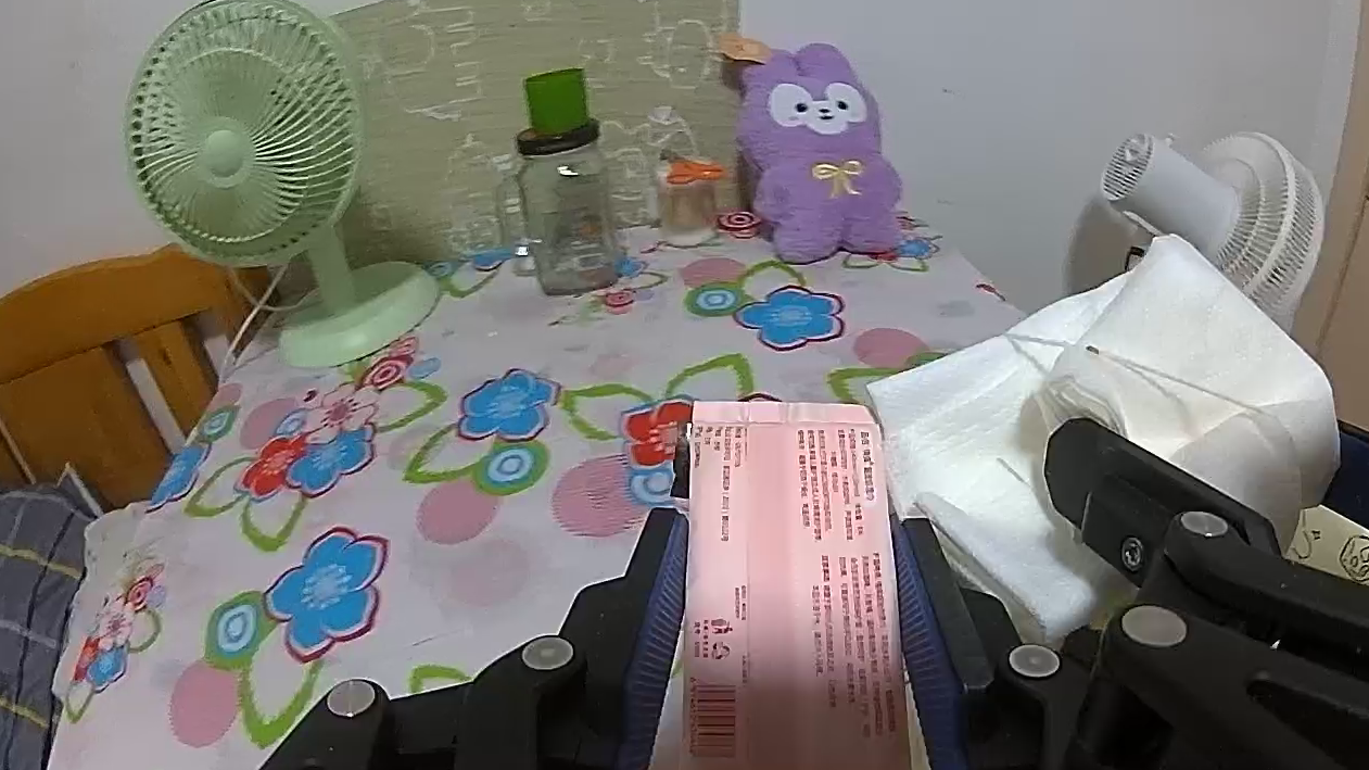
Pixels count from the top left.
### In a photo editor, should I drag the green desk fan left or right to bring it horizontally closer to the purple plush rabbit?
right

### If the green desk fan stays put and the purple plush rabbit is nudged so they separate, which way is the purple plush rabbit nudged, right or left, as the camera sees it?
right

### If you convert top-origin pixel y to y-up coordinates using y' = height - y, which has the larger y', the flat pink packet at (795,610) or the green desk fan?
the green desk fan

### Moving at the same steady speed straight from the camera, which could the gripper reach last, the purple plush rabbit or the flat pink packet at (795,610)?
the purple plush rabbit

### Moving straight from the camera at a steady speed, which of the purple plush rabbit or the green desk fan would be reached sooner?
the green desk fan

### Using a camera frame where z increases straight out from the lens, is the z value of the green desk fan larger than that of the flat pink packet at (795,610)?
yes

